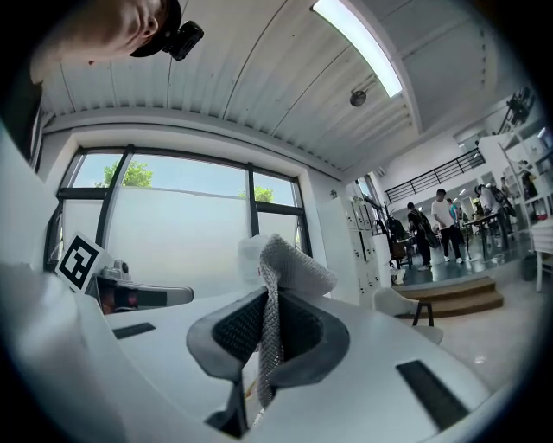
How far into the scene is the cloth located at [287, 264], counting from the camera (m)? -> 0.106 metres
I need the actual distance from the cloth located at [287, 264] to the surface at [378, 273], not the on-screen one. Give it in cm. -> 234.2 centimetres
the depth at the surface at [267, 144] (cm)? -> 166.2 centimetres
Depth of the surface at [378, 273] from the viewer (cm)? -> 164.3 centimetres
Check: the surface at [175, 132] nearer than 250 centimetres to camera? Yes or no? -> yes
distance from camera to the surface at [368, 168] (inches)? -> 86.6 inches
